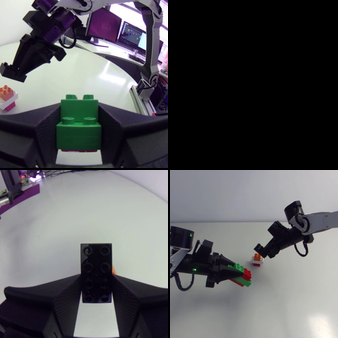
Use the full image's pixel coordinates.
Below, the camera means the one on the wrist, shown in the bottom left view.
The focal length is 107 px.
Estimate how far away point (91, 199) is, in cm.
40.0
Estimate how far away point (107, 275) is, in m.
0.102
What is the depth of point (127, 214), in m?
0.337
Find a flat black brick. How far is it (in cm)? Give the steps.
Location: (96, 271)
Endpoints: (80, 273), (112, 273)
Apparent span = 112 - 80 = 32 px
True span ~ 3.1 cm
Depth = focal length * true span / apparent span = 107 * 3.1 / 32 = 10.4 cm
